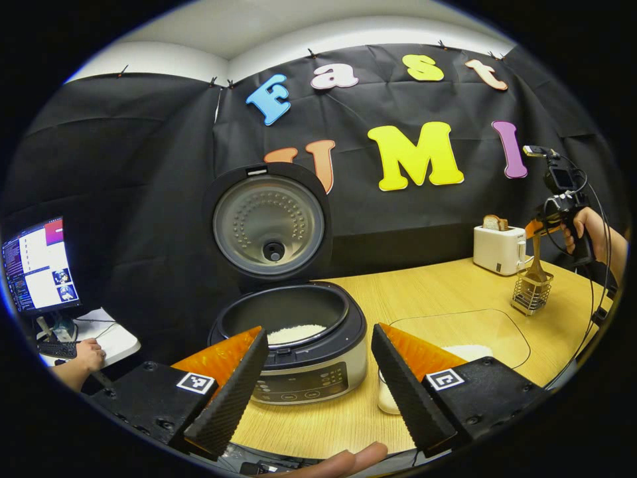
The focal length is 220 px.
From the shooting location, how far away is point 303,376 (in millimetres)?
168

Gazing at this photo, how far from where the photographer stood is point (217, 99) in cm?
82.7

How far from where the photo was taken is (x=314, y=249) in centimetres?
36.8

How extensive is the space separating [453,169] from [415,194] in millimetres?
187

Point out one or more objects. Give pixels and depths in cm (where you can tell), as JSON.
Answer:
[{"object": "wire chopstick holder", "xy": [531, 291]}, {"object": "rice cooker", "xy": [296, 344], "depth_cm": 19.1}, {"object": "toaster", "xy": [499, 249], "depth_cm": 45.4}, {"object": "table", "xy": [430, 291], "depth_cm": 51.9}]

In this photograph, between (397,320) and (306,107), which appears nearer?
(397,320)

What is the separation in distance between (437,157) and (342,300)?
668mm

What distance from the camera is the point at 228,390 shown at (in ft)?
0.202

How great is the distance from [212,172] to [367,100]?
30.68 inches

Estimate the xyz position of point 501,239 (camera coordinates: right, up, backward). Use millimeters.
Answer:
(535, -1, -445)

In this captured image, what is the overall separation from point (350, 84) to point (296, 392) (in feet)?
3.463

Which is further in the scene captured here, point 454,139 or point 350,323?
point 454,139

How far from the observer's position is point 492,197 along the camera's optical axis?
0.574 metres

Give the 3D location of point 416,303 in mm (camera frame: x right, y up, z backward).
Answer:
(248, -186, -471)

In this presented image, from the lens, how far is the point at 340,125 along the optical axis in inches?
28.12

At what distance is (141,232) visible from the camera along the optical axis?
0.603m

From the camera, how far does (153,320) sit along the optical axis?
1.939 feet
